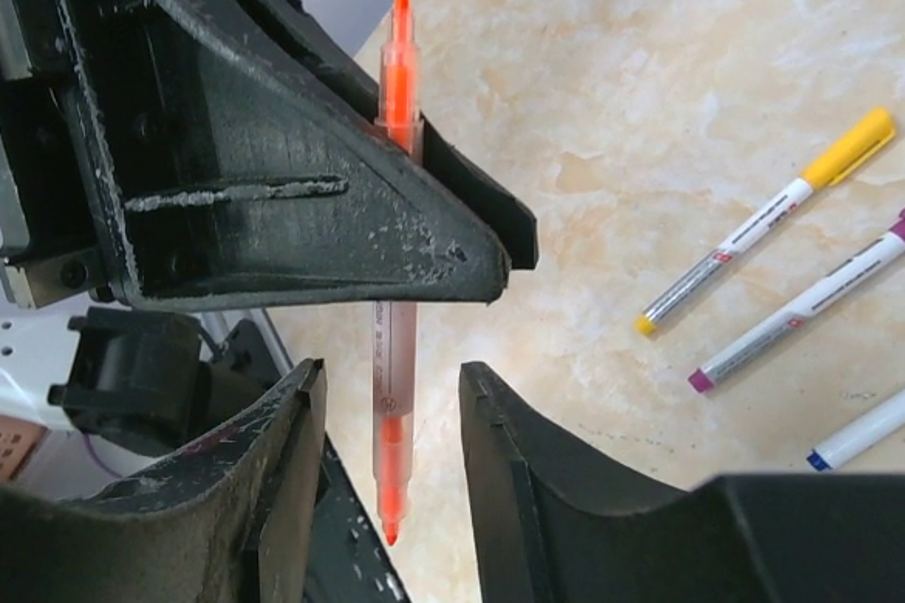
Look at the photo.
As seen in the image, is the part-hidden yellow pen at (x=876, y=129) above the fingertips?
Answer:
yes
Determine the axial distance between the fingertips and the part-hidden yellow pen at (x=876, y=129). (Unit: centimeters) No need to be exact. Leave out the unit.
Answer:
14
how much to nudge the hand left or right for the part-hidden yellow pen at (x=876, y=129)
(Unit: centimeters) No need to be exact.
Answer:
right 21
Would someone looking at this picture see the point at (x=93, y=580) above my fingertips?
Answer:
no
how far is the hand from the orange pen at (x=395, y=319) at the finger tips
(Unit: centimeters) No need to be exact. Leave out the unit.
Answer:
2
